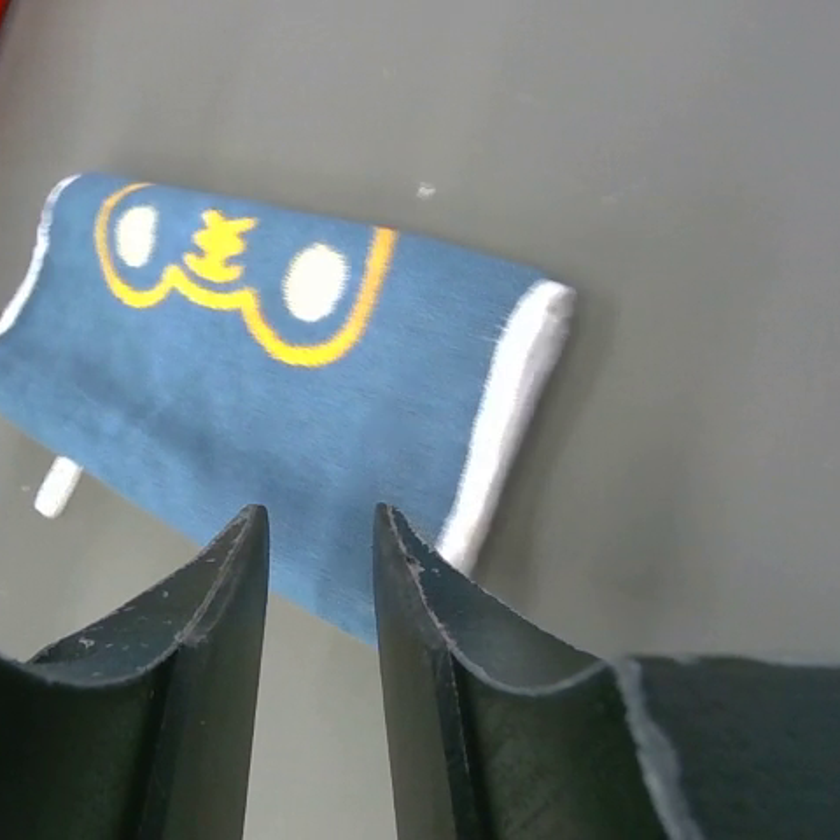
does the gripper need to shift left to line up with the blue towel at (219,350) Yes
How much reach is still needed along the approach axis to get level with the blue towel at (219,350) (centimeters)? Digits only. 10.9
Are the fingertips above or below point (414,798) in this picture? Above
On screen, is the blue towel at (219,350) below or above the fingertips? Above
